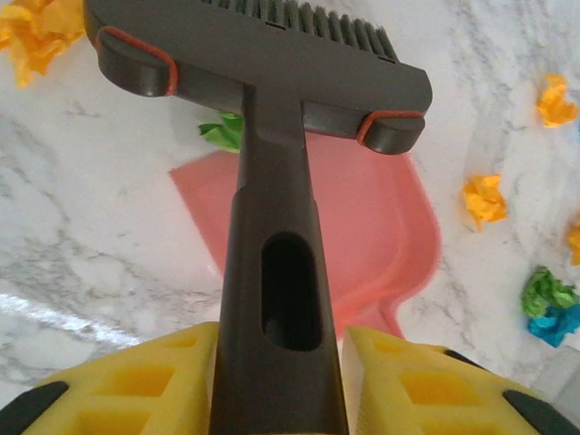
[request] What's the camera's distance to the brush at (275, 236)? [mm]
[reply] Roughly 98mm.
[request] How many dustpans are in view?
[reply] One dustpan.
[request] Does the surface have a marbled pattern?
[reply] Yes, the surface is white with grey marble-like veins.
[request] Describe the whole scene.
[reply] A yellow gripper holds a dark grey brush with red accents above a pink dustpan on a white marbled surface. Crumpled orange, green and blue scraps are scattered around it.
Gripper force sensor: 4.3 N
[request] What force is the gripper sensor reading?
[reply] The gripper force sensor reads 4.3 N.
